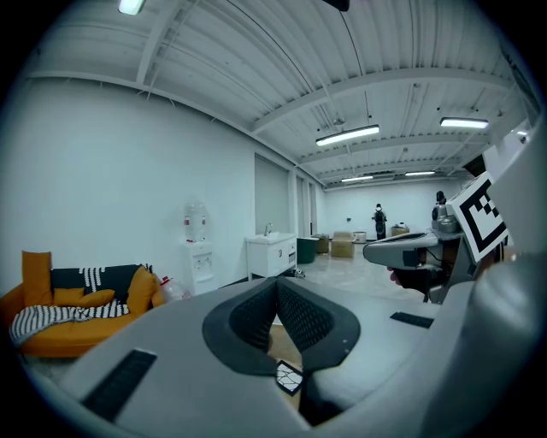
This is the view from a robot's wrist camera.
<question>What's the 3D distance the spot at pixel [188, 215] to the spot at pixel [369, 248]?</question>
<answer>Approx. 1.67 m</answer>
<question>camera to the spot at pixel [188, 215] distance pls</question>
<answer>Approx. 1.35 m</answer>
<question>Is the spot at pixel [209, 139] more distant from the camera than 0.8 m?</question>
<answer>Yes</answer>
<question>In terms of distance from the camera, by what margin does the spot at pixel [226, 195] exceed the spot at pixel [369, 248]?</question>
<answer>Approx. 1.87 m</answer>
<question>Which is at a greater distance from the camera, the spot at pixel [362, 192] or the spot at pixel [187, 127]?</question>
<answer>The spot at pixel [362, 192]</answer>
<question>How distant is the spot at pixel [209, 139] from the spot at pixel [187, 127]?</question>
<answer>Approx. 0.39 m</answer>
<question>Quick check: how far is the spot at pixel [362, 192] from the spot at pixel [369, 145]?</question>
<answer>Approx. 2.46 m</answer>
